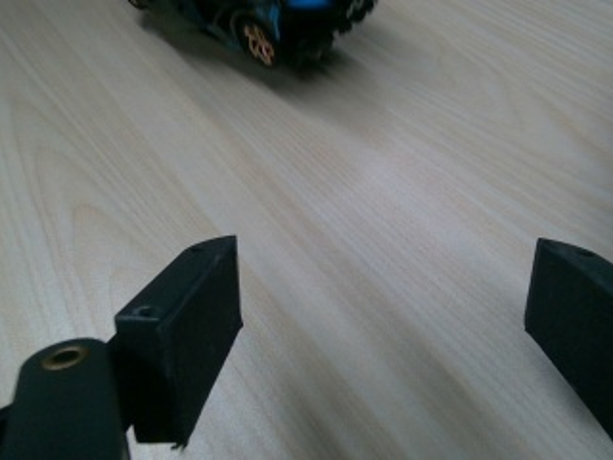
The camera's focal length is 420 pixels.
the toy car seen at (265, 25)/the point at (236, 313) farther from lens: toy car seen at (265, 25)
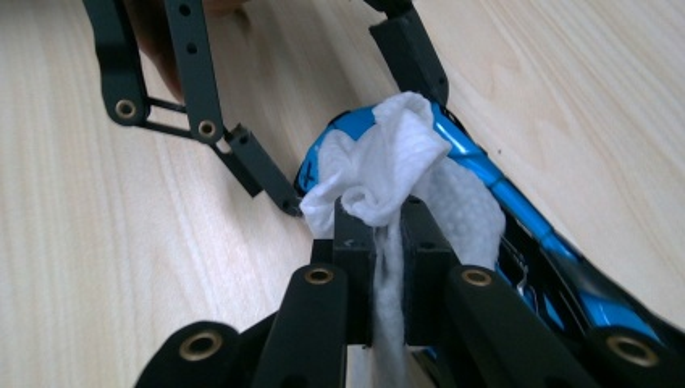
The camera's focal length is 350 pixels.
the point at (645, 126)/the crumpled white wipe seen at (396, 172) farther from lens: point at (645, 126)
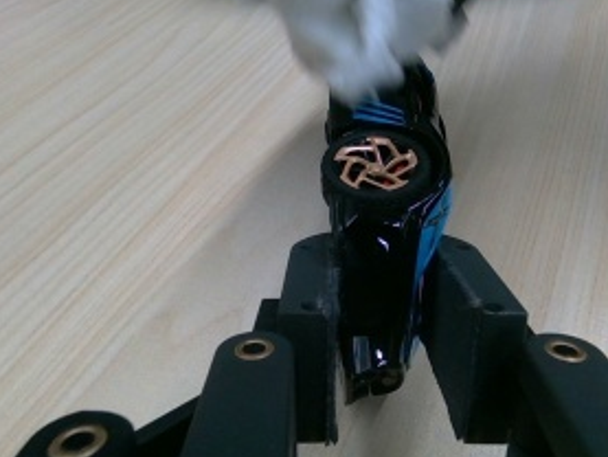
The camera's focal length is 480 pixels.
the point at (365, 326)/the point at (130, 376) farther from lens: point at (130, 376)
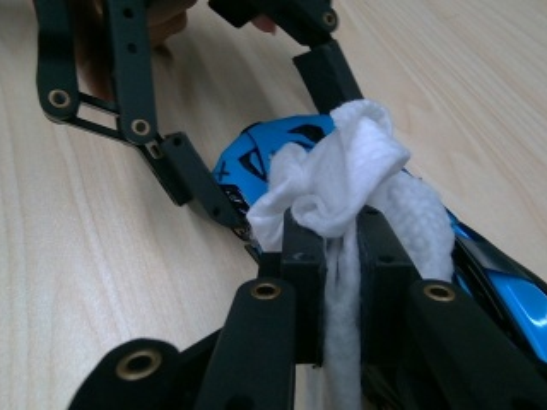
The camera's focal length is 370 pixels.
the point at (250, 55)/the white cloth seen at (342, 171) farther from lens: point at (250, 55)
